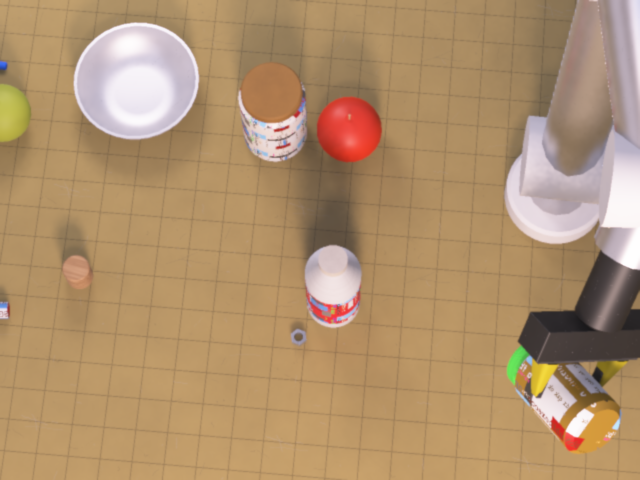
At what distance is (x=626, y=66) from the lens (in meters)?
1.454

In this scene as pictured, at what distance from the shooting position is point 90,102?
1.955 metres

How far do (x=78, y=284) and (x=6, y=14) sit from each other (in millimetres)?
350

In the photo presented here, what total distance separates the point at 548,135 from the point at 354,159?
257mm

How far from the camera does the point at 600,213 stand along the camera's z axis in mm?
1513

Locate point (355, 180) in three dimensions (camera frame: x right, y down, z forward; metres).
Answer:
(0.040, -0.068, 1.942)

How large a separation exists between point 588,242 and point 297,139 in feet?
1.135

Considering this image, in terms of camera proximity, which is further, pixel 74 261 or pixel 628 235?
pixel 74 261

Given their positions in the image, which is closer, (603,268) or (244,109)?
(603,268)

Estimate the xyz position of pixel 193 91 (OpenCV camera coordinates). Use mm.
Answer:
(-144, -169, 1946)

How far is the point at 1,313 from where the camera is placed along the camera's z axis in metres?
1.883

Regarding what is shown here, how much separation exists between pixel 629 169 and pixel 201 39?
0.695 m

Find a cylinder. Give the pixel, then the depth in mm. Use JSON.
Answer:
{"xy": [77, 272], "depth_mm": 1878}

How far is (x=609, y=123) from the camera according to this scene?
169.2 cm

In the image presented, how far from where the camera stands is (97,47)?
1.964 m

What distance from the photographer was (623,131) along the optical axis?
1.471m

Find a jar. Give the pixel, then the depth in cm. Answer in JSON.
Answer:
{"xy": [273, 111], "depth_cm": 182.7}

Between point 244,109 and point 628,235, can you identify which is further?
point 244,109

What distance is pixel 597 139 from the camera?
171.1 cm
